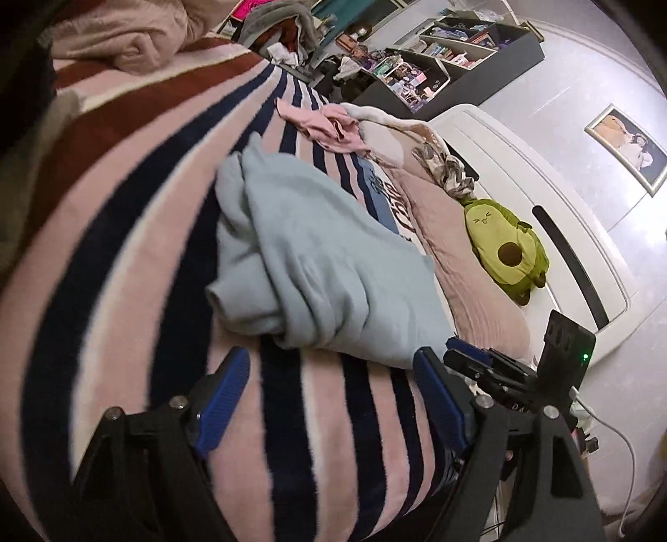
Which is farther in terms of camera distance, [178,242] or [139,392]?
[178,242]

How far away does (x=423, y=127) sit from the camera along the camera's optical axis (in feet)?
3.034

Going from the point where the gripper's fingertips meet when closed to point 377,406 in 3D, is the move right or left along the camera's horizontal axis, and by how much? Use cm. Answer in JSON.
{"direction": "right", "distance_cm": 4.1}

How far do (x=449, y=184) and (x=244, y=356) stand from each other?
89.8 centimetres

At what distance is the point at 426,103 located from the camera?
3.971 feet

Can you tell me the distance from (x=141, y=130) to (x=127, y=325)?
0.671 feet

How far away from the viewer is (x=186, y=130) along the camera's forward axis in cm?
22.1

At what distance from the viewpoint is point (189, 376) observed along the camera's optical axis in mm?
117

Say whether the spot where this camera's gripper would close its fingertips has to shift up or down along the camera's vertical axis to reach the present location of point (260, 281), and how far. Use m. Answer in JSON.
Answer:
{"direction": "up", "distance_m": 0.035}

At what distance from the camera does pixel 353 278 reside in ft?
0.601

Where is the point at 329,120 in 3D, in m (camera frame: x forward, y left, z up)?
(0.540, 0.005, 0.397)

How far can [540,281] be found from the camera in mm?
592

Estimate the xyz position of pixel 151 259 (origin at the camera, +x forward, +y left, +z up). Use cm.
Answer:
(13.2, 11.5, 1.4)

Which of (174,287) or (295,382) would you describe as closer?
(174,287)

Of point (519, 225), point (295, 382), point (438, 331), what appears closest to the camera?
point (295, 382)

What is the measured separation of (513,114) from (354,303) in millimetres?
1686

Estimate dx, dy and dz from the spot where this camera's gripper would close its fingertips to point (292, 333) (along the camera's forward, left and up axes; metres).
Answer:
(0.017, 0.023, 0.004)

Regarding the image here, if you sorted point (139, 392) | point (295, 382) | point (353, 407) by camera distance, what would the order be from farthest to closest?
point (353, 407) > point (295, 382) > point (139, 392)

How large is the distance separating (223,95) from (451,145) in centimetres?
120.4

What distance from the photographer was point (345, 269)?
0.613 feet

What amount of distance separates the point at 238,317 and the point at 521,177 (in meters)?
1.192

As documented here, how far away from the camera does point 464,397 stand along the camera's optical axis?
76 millimetres

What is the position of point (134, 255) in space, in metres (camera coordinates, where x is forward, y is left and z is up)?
(0.124, 0.123, 0.016)

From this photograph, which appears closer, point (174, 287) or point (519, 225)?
point (174, 287)

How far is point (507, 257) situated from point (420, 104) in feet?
3.986

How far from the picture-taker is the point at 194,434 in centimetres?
6.1

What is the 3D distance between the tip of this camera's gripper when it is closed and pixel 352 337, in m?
0.044
